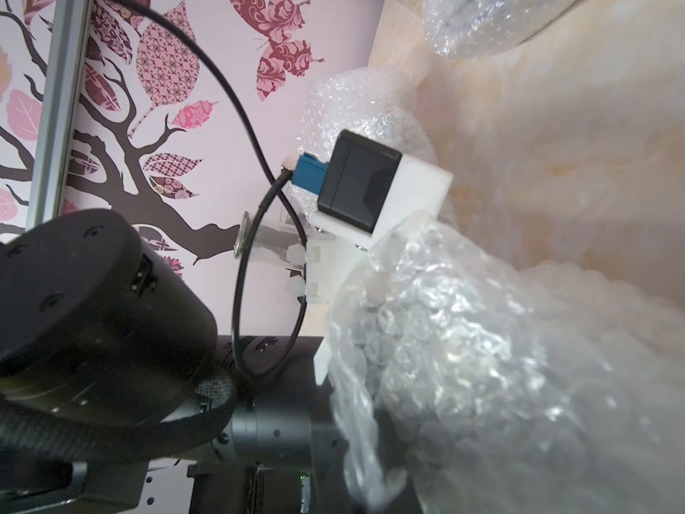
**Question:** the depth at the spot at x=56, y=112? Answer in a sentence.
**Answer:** Along the camera's viewing axis, the spot at x=56, y=112 is 19.7 inches out.

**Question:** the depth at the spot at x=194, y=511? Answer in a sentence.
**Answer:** Along the camera's viewing axis, the spot at x=194, y=511 is 13.3 inches out.

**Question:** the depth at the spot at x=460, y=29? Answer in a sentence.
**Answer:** Along the camera's viewing axis, the spot at x=460, y=29 is 8.1 inches out.

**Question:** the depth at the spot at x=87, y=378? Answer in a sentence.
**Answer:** Along the camera's viewing axis, the spot at x=87, y=378 is 4.0 inches out.

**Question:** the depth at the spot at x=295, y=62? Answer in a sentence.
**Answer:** Along the camera's viewing axis, the spot at x=295, y=62 is 24.0 inches out.

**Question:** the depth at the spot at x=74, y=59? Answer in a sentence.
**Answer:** Along the camera's viewing axis, the spot at x=74, y=59 is 19.4 inches out.

